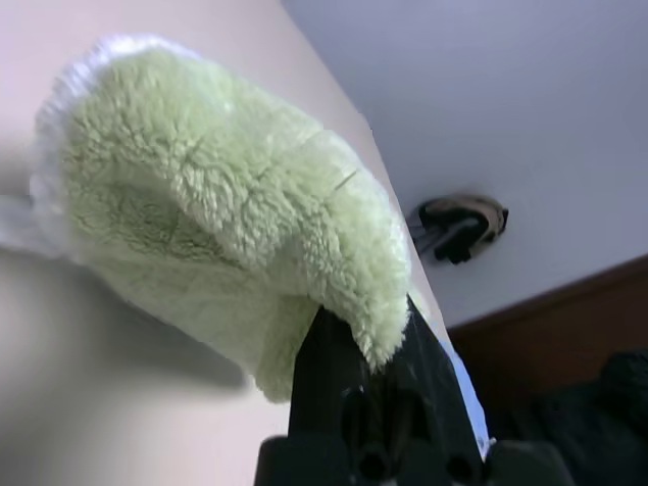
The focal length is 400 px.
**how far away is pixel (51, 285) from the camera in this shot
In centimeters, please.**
17.7

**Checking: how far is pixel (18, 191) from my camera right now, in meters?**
0.180

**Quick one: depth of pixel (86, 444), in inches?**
6.3

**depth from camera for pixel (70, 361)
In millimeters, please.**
170

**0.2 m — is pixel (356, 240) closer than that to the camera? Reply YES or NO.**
YES

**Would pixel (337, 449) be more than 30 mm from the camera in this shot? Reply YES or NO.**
YES

